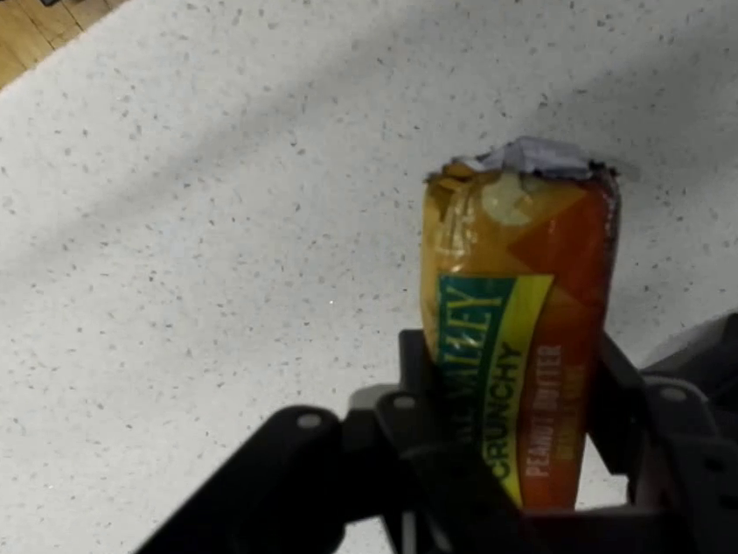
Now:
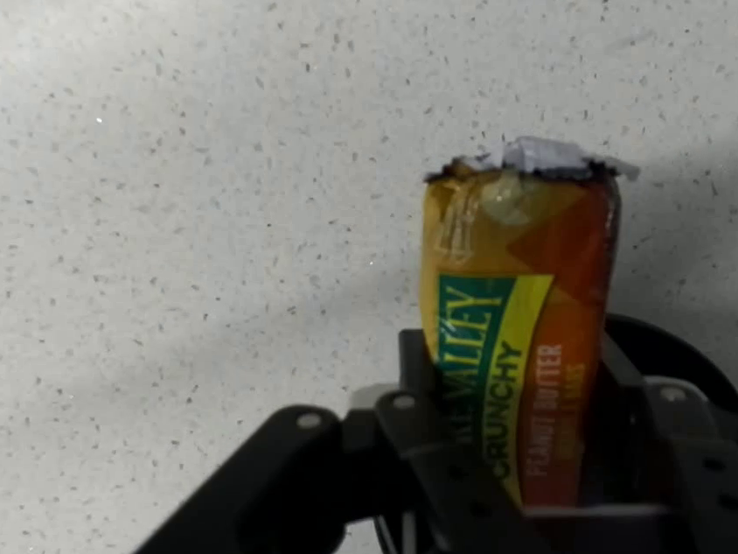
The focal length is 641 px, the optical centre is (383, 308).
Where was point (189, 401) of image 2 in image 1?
hidden
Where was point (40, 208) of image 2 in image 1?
[315, 327]
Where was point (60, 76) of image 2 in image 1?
[319, 227]
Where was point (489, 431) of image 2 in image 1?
moved
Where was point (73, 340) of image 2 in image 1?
hidden
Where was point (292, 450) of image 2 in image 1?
on the gripper
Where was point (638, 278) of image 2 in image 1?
out of view
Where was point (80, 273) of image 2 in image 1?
[352, 366]
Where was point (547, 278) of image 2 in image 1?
moved
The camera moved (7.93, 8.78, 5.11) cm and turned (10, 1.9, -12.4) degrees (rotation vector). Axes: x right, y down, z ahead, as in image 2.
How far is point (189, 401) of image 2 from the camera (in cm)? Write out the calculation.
Same point in image 1: hidden, so can't triangulate
Depth by eye ≈ 25.8 cm
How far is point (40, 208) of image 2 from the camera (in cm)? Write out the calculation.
Same point in image 1: (315, 327)
Lens distortion: small
Without the rotation = (315, 327) rotated by (-10, -1.9, 12.4) degrees = (277, 422)
Disparity in x = 277 - 40 = 237 px
Pixels from centre = 277 - 383 = -106 px
Depth = (focal length * move right - pixels from centre * move ahead) / disparity = (641 * 7.93 - (-106) * 5.11) / 237 = (5083.13 - (-541.66)) / 237 = 5624.79 / 237 = 23.7 cm
